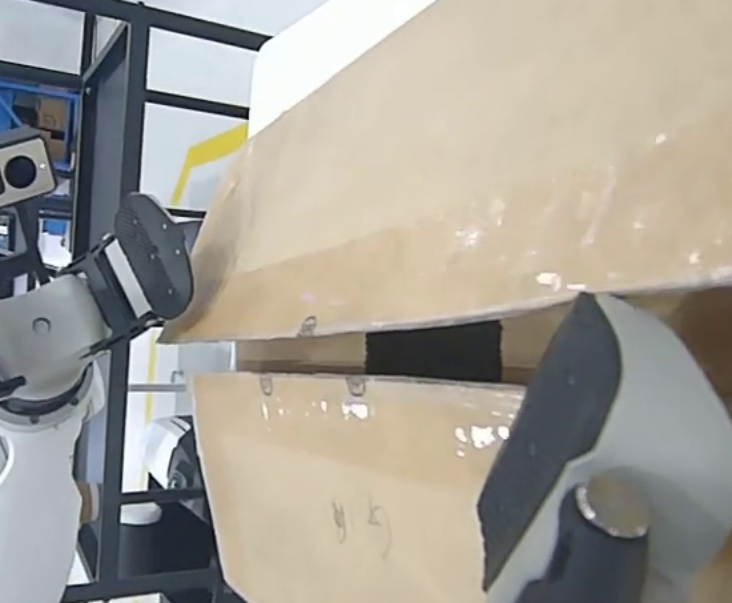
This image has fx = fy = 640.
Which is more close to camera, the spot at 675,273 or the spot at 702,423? spot at 702,423
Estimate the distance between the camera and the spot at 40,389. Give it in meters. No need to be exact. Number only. 0.31
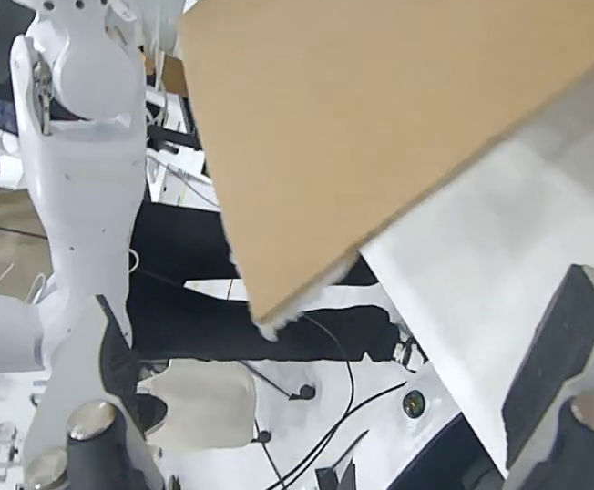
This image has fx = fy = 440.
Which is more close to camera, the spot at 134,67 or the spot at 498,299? spot at 498,299
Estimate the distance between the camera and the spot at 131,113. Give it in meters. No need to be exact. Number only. 0.46
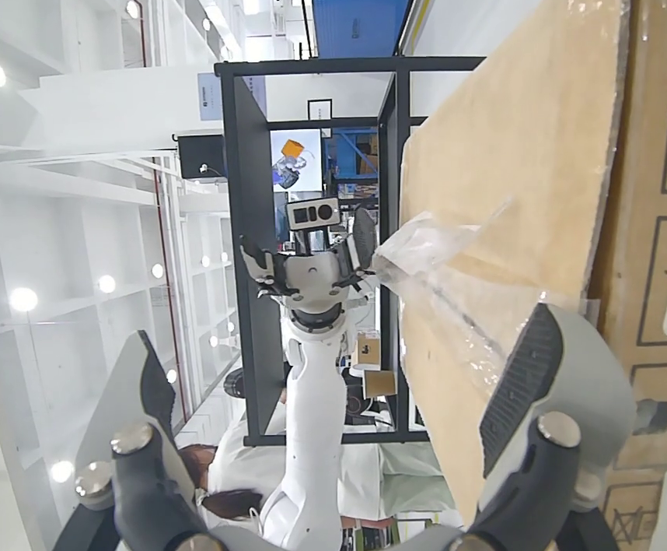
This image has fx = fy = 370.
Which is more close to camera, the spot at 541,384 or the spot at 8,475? spot at 541,384
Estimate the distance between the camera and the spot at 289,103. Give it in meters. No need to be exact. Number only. 3.61
